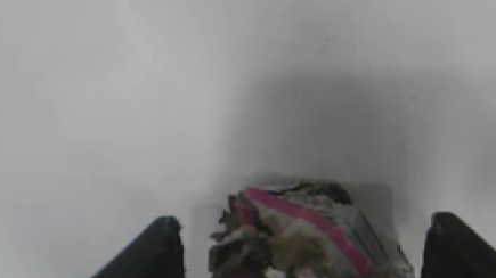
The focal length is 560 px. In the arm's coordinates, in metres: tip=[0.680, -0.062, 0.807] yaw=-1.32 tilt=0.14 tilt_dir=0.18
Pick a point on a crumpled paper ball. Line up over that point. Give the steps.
Crumpled paper ball: pixel (310, 267)
Going straight down, the gripper lands at: (301, 231)
Gap right in the picture ~ 0.001 m
Gap up in the picture ~ 0.002 m
Picture right, in the arm's axes = (cos(yaw), sin(yaw)) = (cos(-1.32), sin(-1.32)) = (0.248, -0.969)
Picture up, in the arm's axes = (-sin(yaw), cos(yaw)) = (0.969, 0.248)
Move = gap right * picture right + gap up * picture up = 0.001 * (0.248, -0.969) + 0.002 * (0.969, 0.248) = (0.002, 0.000) m
New position = tip + move = (0.680, -0.062) + (0.002, 0.000) = (0.682, -0.062) m
Length of the move = sqrt(0.002**2 + 0.000**2) = 0.002 m
Lined up before the move (within 0.02 m)? 0.002 < 0.02, so yes
